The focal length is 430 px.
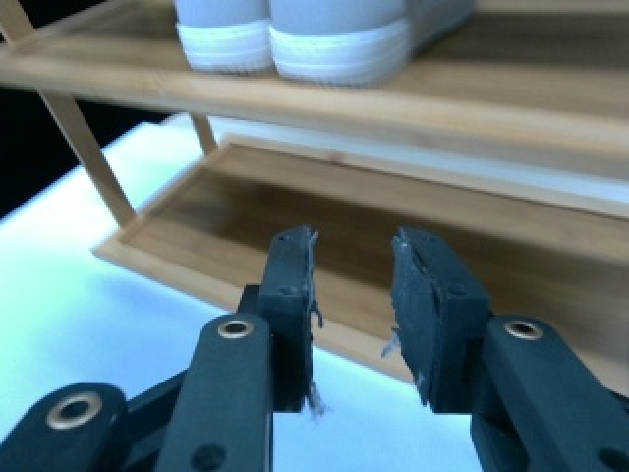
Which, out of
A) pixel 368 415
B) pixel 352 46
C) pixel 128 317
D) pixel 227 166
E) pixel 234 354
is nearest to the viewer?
pixel 234 354

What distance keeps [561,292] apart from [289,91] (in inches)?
9.95

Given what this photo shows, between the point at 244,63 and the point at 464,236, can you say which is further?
the point at 464,236

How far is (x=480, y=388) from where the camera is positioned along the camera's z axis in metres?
0.08

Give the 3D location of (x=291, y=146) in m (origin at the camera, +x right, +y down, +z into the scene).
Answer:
(-0.027, -0.107, 0.510)

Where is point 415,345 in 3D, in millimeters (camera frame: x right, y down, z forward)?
(21, 23, 90)

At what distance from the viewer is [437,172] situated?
43.8 centimetres

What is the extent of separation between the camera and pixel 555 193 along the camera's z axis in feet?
1.28

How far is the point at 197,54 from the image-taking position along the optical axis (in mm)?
213

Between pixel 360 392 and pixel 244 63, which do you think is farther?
pixel 360 392

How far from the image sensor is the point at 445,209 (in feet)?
1.30

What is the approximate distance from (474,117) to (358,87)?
2.15 inches

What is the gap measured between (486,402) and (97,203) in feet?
1.65

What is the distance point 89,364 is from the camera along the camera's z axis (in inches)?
12.94

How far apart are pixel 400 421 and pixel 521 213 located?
0.722 ft

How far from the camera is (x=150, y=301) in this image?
36.8 cm

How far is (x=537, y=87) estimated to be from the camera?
0.17m

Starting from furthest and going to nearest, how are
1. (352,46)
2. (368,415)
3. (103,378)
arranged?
(103,378) → (368,415) → (352,46)

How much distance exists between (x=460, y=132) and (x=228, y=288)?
25.3 centimetres

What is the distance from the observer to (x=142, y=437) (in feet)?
0.20

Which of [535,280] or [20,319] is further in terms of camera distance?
[20,319]

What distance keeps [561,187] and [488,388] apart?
0.39 metres

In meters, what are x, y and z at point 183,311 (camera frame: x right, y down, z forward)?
(-0.108, 0.063, 0.355)
